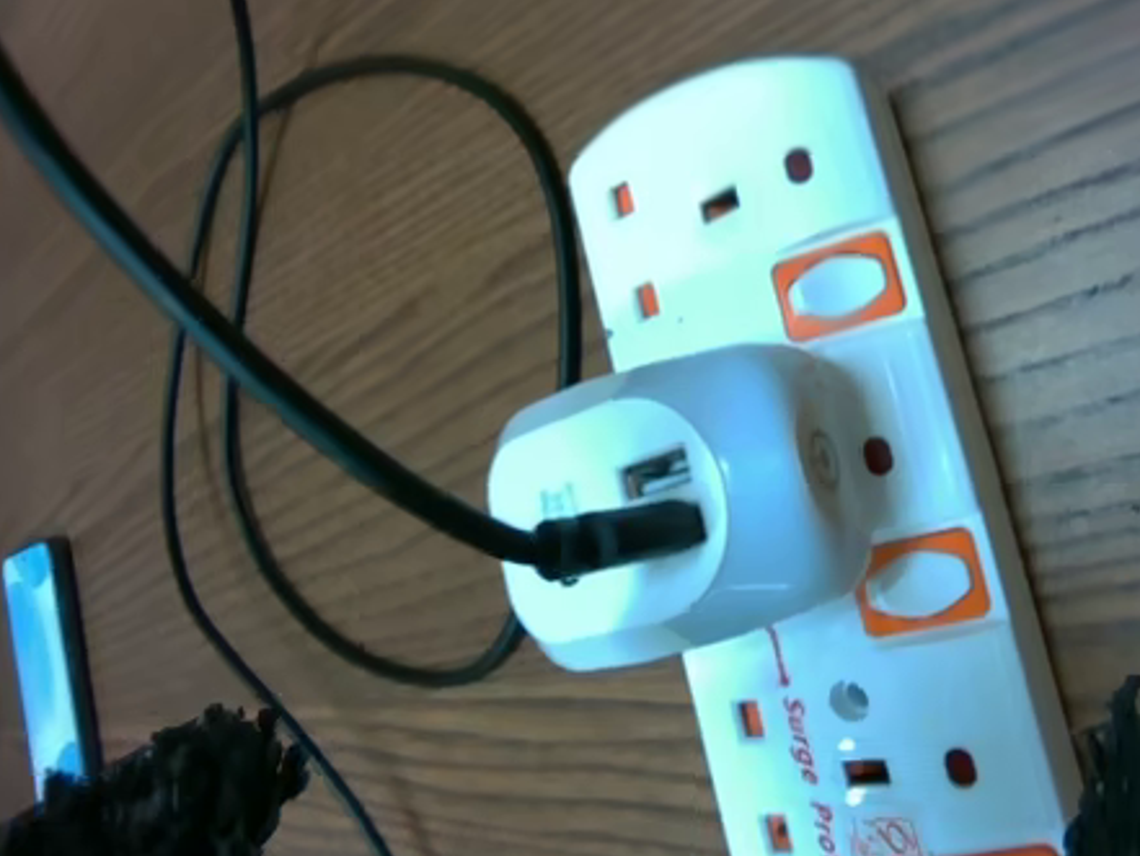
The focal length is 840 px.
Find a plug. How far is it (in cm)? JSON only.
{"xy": [714, 430], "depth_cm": 12.7}
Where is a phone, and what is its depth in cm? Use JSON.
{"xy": [37, 570], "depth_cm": 42.4}
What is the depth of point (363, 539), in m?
0.277
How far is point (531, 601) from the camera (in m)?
0.151
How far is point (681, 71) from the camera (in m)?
0.196
